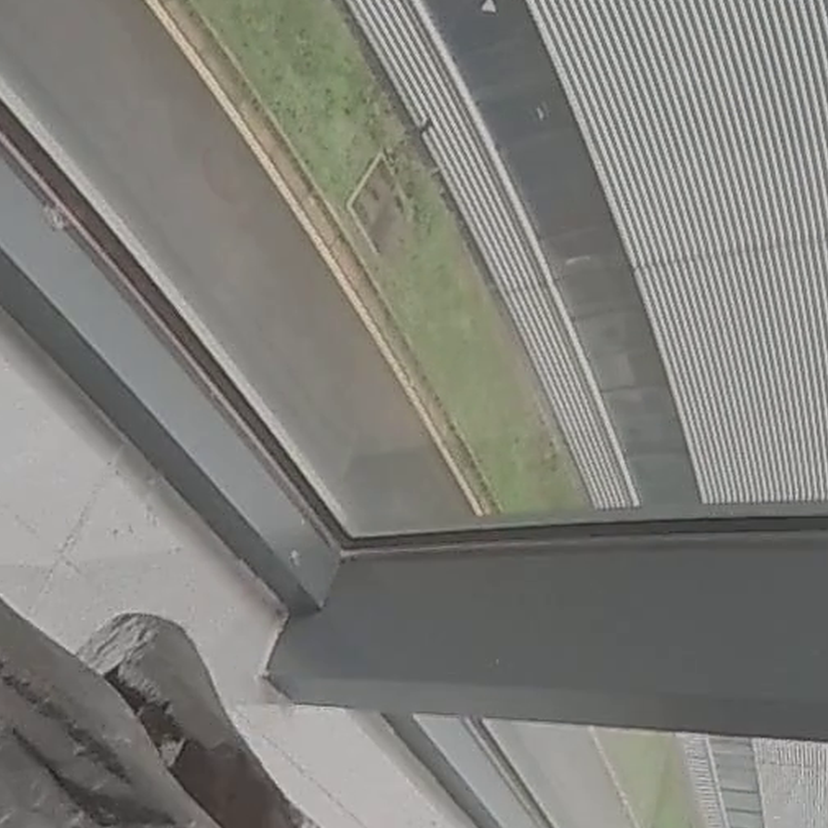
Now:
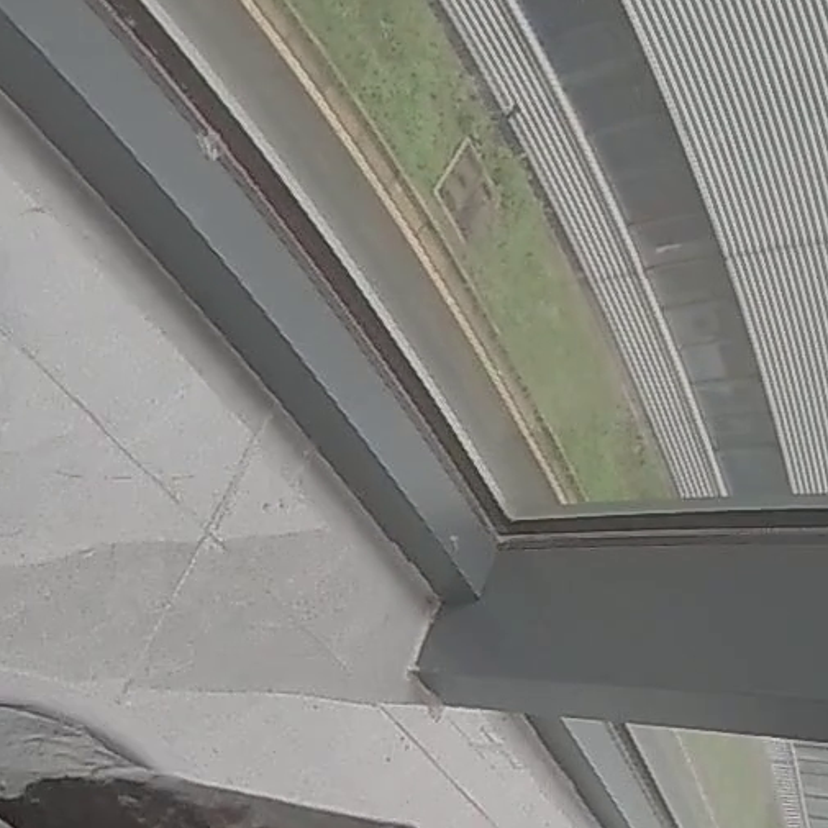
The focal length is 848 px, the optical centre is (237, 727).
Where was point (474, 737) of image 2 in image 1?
[331, 735]
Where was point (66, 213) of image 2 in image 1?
out of view
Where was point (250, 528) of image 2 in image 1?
[99, 552]
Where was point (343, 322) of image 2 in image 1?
[184, 366]
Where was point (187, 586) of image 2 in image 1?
[43, 604]
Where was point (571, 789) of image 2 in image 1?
[434, 781]
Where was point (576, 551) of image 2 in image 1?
[409, 564]
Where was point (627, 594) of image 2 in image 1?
[450, 602]
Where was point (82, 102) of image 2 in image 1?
out of view
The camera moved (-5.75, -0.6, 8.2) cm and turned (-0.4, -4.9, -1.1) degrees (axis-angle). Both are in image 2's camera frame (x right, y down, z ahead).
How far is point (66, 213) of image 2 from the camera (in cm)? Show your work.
In image 1: out of view, so can't triangulate
Depth by eye ≈ 46.4 cm
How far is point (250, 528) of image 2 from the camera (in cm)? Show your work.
In image 1: (99, 552)
Lens distortion: small
Corrected for the turn = (99, 552) rotated by (0.4, 4.9, 1.1) degrees = (176, 546)
Shift in x = 176 − 250 = -74 px
Pixels from centre = 176 − 237 = -61 px
Depth = (focal length × move right − pixels from centre × move ahead) / shift = (848 × (-5.75) − (-61) × 8.2) / (-74) = (-4876 − (-500.2)) / (-74) = -4375.8 / (-74) = 59.1 cm
